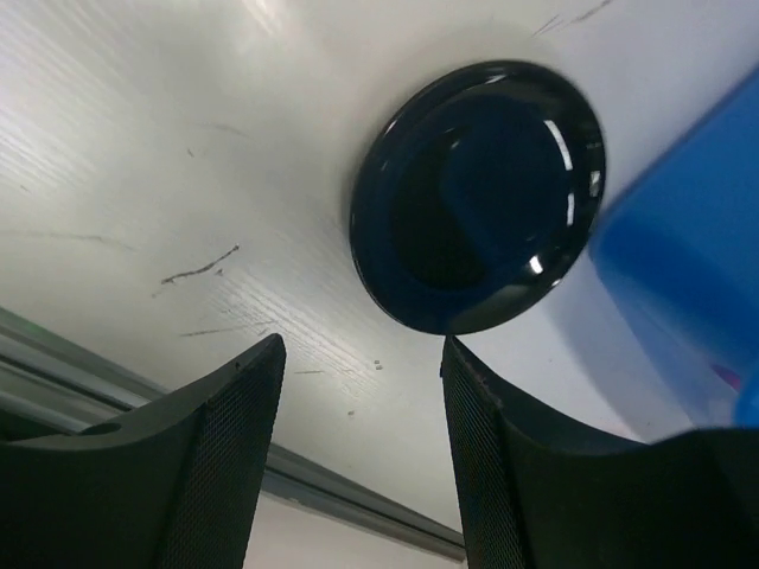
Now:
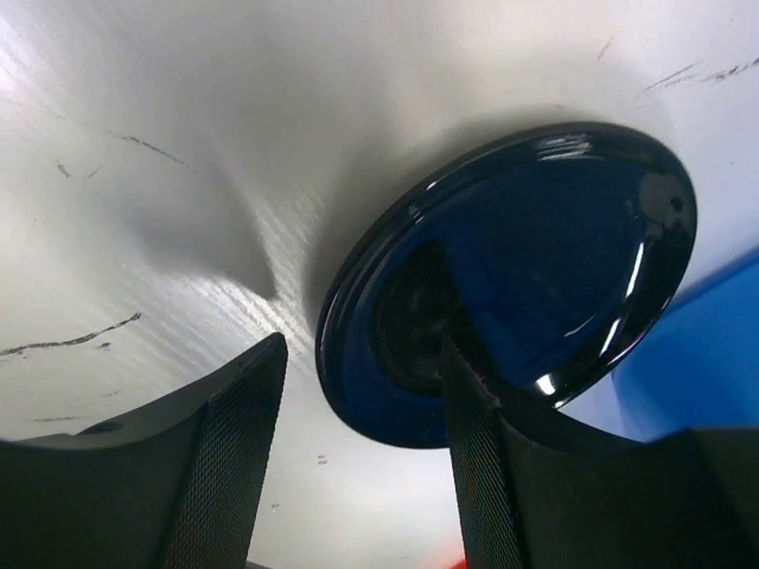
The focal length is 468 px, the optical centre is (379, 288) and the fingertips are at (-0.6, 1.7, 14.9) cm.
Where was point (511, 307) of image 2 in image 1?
[485, 210]
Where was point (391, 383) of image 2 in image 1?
[414, 277]
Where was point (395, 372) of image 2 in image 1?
[415, 269]
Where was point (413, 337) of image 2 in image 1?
[420, 243]
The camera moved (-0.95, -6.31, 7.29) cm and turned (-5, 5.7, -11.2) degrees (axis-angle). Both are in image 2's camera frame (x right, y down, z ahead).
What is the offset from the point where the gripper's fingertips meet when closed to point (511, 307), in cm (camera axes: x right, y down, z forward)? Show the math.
In image 1: (485, 210)
Lens distortion: small
With the camera's turn undone = (485, 210) rotated by (5, -5.7, 11.2) degrees = (456, 187)
Shift in y = 187 - 307 = -120 px
Pixels from centre = 187 - 288 = -101 px
Depth = (focal length · move down - pixels from centre · move ahead) / shift = (468 · (-6.31) - (-101) · 7.29) / (-120) = (-2953.08 - (-736.29)) / (-120) = -2216.79 / (-120) = 18.5 cm
Right of the camera = (x - centre x) · depth / focal length = (511 - 379) · 18.5 / 468 = 5.2 cm
Down from the camera = (y - centre y) · depth / focal length = (307 - 288) · 18.5 / 468 = 0.8 cm
From the fingertips = (right, down, depth) - fingertips = (5.2, 0.8, 18.5) - (-0.6, 1.7, 14.9) = (5.8, -0.9, 3.6) cm
Between the fingers? no
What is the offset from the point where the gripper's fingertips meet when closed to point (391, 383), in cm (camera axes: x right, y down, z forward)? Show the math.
In image 1: (414, 277)
Lens distortion: small
With the camera's turn undone = (414, 277) rotated by (5, -5.7, 11.2) degrees = (373, 239)
Shift in y = 239 - 383 = -144 px
Pixels from centre = 239 - 288 = -49 px
Depth = (focal length · move down - pixels from centre · move ahead) / shift = (468 · (-6.31) - (-49) · 7.29) / (-144) = (-2953.08 - (-357.21)) / (-144) = -2595.87 / (-144) = 18.0 cm
Right of the camera = (x - centre x) · depth / focal length = (391 - 379) · 18.0 / 468 = 0.5 cm
Down from the camera = (y - centre y) · depth / focal length = (383 - 288) · 18.0 / 468 = 3.7 cm
From the fingertips = (right, down, depth) - fingertips = (0.5, 3.7, 18.0) - (-0.6, 1.7, 14.9) = (1.1, 2.0, 3.1) cm
Between the fingers? no
